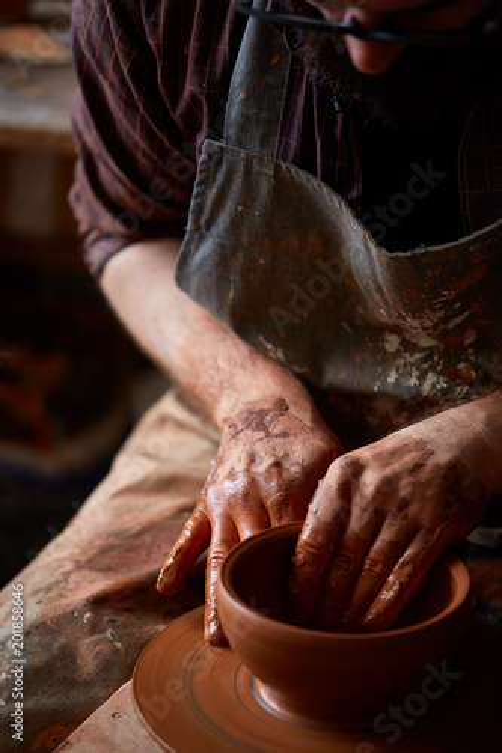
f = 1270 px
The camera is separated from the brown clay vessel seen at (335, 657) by 83.2 cm.
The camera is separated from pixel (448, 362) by 108.2 cm.
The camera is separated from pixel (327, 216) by 104.8 cm.
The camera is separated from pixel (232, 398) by 114.1 cm.
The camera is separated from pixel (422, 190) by 101.8 cm.
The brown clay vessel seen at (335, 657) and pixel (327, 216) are 38.4 cm apart.
